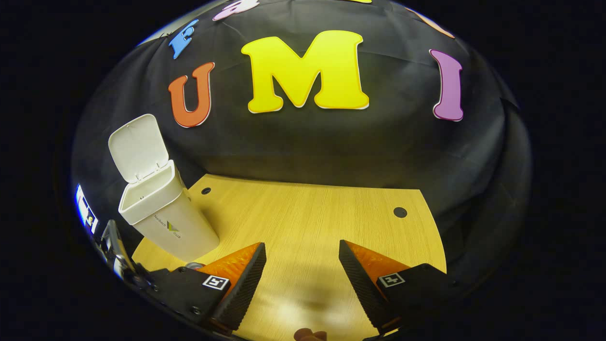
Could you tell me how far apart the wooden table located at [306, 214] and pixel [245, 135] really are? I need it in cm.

36.8 cm.

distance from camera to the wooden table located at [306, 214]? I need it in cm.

49.7 cm.

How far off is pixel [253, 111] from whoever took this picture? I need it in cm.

43.5 cm.

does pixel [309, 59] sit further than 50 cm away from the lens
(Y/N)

N.

